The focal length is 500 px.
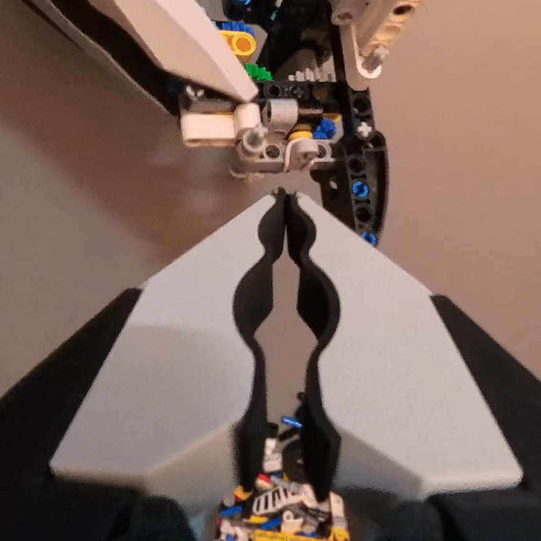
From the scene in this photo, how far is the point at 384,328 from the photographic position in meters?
0.087

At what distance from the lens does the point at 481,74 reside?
0.260 meters

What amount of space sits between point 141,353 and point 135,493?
0.023 meters

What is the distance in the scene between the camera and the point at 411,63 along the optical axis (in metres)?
0.260

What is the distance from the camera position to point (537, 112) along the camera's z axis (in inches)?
10.44

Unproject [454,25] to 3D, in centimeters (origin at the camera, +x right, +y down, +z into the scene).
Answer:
(9.7, -13.0, 25.2)

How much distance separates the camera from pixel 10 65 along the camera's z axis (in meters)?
0.276

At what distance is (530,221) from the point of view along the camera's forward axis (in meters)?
0.289

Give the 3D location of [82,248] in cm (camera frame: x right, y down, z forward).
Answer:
(-11.4, -1.6, 31.5)

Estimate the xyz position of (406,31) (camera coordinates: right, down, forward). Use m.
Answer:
(0.073, -0.128, 0.255)

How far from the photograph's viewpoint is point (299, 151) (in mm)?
151

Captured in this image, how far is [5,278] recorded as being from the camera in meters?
0.327

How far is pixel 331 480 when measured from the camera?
0.257 feet
